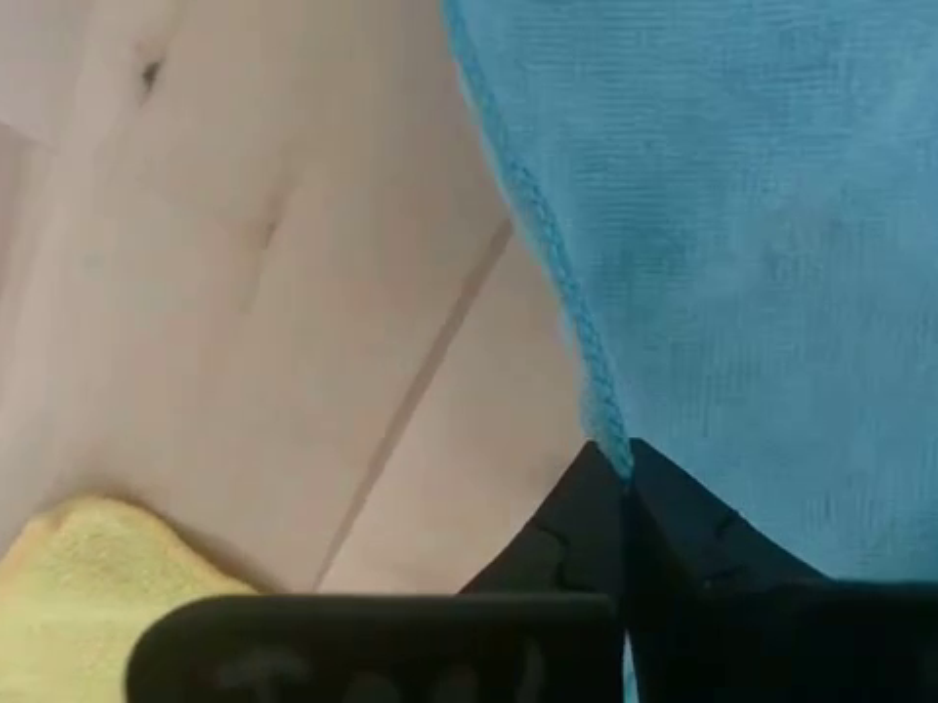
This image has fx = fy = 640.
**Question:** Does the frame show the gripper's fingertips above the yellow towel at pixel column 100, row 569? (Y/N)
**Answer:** Y.

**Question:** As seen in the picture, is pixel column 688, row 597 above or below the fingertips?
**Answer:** Pixel column 688, row 597 appears below the fingertips in the picture.

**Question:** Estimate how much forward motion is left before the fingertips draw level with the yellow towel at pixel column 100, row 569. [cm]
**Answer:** 4 cm forward.

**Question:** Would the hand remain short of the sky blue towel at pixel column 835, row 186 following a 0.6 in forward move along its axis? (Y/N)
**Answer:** Y.

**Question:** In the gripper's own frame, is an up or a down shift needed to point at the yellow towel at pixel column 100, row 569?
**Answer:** For pointing at the yellow towel at pixel column 100, row 569, the required vertical shift in the gripper frame is down.

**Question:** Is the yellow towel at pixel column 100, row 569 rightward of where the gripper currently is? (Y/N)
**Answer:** N.

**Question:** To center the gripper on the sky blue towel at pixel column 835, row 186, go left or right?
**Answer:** The answer is right.

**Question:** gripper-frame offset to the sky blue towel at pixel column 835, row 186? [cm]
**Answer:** Move the gripper 4 cm right, 4 cm up and 3 cm forward.

